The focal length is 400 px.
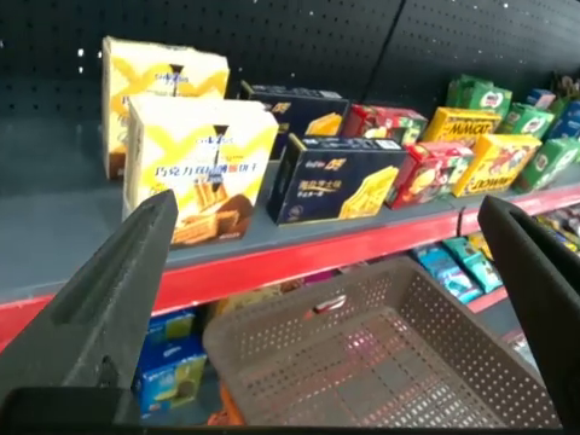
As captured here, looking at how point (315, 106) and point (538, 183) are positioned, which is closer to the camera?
point (315, 106)

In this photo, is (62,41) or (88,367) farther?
(62,41)

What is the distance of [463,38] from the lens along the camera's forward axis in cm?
76.6

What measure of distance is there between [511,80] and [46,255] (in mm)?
1016

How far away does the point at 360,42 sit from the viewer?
656mm

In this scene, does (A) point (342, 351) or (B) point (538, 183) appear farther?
(B) point (538, 183)

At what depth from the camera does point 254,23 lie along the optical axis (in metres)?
0.551

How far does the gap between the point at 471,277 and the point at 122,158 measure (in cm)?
103.7

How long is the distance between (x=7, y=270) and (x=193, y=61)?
24.8 cm

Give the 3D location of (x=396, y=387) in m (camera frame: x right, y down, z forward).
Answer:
(0.133, 0.212, 0.489)

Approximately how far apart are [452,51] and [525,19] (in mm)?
209

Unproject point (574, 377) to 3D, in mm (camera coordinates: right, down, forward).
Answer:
(58, 33, 78)

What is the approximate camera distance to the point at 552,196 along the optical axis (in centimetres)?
80.2

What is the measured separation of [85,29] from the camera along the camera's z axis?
46.3 cm

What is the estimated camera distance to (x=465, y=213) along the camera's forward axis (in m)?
0.624

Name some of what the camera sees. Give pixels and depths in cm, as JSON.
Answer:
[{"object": "brown perforated cart basket", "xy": [317, 296], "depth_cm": 48.1}]

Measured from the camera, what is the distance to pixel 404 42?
2.299 ft

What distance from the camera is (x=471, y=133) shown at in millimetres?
711
